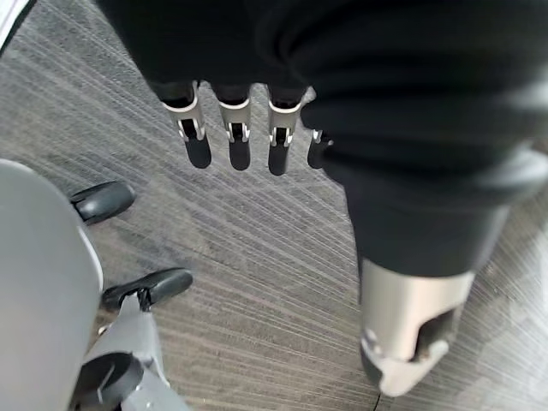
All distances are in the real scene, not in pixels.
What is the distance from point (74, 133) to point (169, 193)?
197mm

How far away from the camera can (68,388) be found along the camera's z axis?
0.226m

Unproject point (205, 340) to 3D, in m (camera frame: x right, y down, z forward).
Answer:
(-0.186, 0.310, 0.697)

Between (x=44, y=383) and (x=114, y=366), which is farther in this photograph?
(x=114, y=366)

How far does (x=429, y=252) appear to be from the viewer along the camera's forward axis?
0.050 m

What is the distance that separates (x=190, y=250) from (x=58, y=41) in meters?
0.455

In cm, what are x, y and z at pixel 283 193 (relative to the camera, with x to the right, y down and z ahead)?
(1.7, -7.5, 72.7)

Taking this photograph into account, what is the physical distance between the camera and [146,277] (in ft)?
1.932

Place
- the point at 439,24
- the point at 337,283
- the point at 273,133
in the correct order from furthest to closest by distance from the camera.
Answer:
the point at 337,283 → the point at 273,133 → the point at 439,24

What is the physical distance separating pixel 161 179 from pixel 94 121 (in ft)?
0.505

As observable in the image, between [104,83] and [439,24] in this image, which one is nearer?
[439,24]

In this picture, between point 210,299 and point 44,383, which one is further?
point 210,299

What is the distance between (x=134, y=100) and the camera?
20.79 inches

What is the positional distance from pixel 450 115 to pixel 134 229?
24.65 inches

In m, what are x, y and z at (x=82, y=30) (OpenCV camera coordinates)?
(-0.346, -0.341, 0.473)

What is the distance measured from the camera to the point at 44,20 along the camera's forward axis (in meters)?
0.446

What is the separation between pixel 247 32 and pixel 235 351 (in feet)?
2.619

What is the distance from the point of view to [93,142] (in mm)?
511

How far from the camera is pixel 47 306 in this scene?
0.211m

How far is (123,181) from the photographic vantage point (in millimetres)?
545

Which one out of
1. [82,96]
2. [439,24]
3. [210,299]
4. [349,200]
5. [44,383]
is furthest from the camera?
[210,299]

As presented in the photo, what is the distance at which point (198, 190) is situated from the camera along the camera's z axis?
615 millimetres

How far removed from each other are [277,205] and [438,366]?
4.153ft
